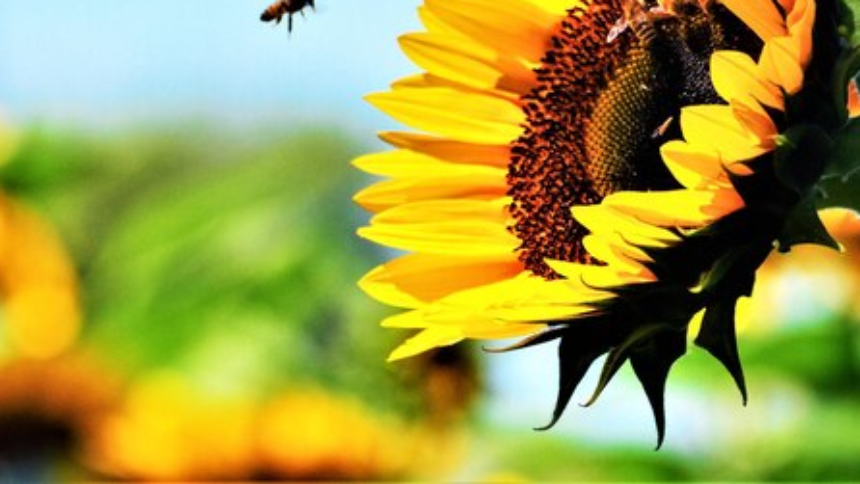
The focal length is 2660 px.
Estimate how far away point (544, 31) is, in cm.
66.8
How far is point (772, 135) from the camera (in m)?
0.56
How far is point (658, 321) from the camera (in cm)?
56.2
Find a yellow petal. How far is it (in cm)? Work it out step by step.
Location: (434, 276)
Edges: (361, 286), (521, 265)
Size in the image = sqrt((521 - 361)**2 + (286 - 265)**2) = 161 px
Real size ~ 3.9 cm
Distance = focal length * real size / size in the image = 2660 * 3.9 / 161 = 64.4 cm
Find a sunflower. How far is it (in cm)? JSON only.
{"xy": [612, 101], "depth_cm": 64.4}
